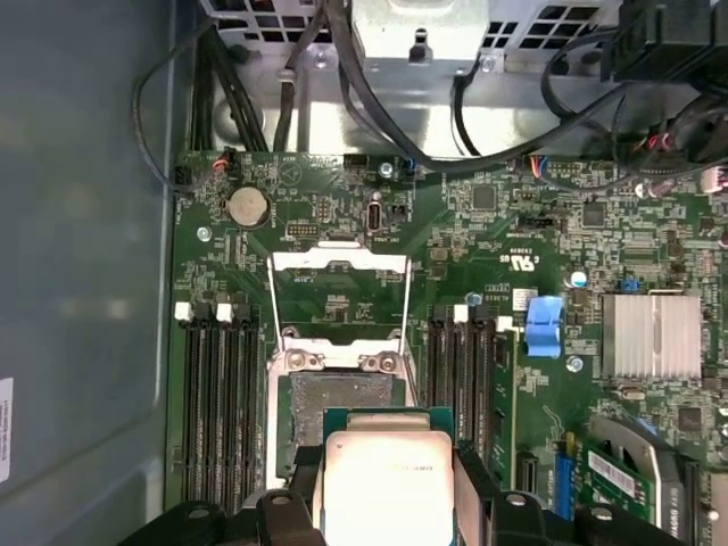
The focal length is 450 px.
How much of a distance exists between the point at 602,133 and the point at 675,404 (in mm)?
147

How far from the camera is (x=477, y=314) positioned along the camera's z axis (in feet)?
0.712

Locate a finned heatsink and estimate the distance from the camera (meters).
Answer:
(651,334), 0.222 meters

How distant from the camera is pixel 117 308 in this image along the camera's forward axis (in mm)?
187

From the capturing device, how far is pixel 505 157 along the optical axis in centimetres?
23.0

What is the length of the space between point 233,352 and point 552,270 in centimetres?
17.0

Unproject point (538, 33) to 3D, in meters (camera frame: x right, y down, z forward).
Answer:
(0.091, -0.126, 0.231)

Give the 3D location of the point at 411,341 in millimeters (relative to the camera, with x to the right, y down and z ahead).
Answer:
(26, 33, 233)

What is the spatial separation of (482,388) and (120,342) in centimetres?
17.1

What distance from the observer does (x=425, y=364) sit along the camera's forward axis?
0.759 ft

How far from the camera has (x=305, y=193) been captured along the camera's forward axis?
237 millimetres

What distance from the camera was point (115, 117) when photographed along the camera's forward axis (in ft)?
0.593

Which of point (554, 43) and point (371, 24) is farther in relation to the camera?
point (554, 43)

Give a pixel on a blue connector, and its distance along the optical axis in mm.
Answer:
[546, 324], 230 mm

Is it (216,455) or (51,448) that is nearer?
(51,448)

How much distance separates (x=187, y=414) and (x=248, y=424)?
3.2cm

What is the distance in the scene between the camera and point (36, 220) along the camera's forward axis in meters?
0.133

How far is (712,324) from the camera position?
0.234 metres

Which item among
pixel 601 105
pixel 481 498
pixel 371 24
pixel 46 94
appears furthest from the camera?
pixel 601 105

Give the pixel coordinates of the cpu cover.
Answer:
(339,259)
